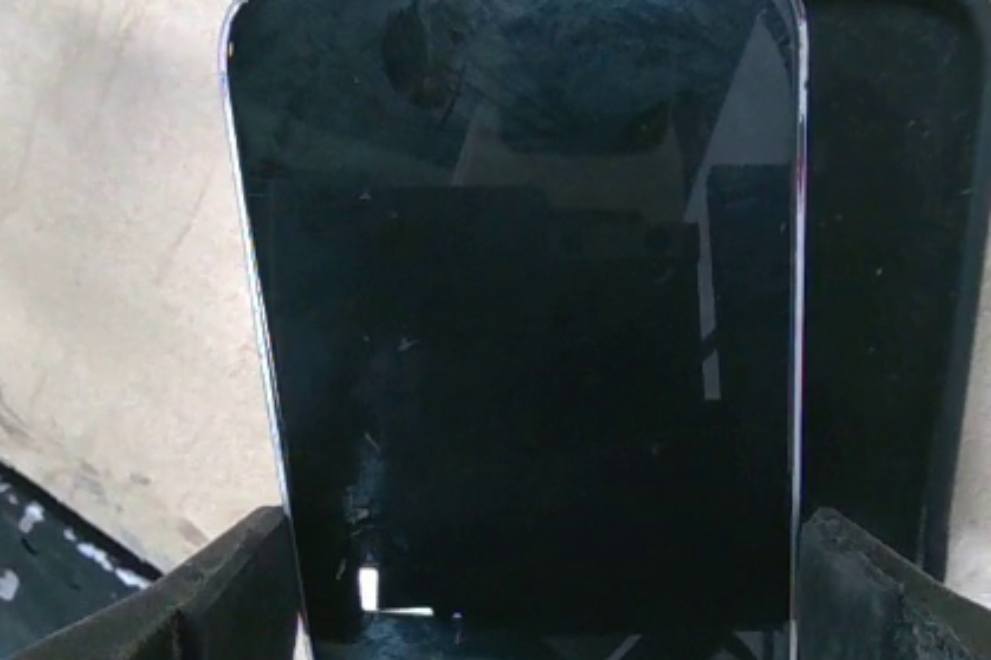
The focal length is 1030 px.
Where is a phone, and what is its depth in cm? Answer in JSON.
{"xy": [516, 114], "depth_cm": 12.5}
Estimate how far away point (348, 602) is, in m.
0.145
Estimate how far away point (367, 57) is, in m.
0.122
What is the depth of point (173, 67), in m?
0.210
